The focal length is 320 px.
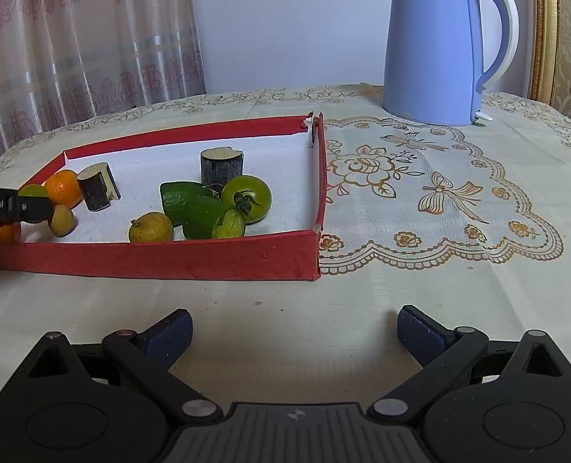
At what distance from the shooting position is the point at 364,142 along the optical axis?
1.117 feet

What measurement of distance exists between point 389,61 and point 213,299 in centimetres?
41.4

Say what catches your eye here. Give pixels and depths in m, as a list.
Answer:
- dark stump (221,167): 0.247 m
- desk (451,258): 0.186 m
- blue kettle (438,49): 0.344 m

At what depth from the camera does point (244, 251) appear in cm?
16.7

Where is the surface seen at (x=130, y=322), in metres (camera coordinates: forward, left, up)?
(0.164, 0.087, -0.051)

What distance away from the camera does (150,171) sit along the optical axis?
315 millimetres

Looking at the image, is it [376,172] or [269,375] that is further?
[376,172]

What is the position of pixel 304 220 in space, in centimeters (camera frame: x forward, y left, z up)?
(22.6, -1.3, 0.8)

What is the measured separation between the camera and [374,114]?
0.429m

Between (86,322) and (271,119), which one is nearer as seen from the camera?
(86,322)

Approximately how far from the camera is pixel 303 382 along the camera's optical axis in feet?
0.434

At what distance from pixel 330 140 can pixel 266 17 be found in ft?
3.044

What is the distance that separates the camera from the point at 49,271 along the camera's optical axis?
19.5cm

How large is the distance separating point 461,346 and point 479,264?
0.412 feet

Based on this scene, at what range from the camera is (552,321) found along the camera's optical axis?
0.133m

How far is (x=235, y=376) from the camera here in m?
0.137

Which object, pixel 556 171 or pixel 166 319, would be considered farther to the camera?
pixel 556 171

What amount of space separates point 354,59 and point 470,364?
43.17 inches
